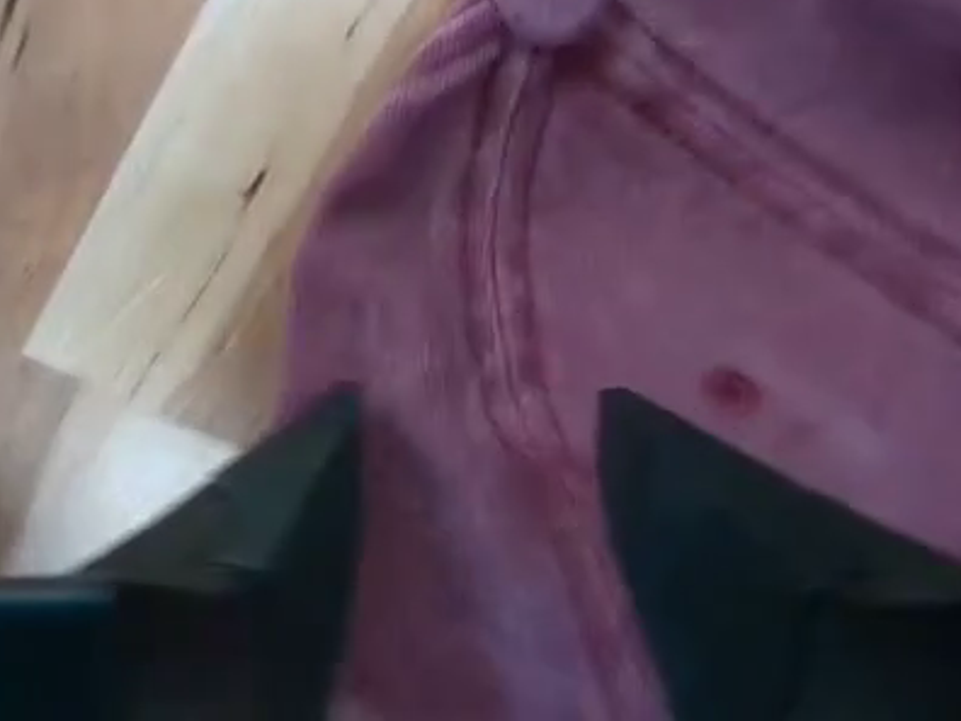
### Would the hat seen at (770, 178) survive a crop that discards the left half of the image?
yes

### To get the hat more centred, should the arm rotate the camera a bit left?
no

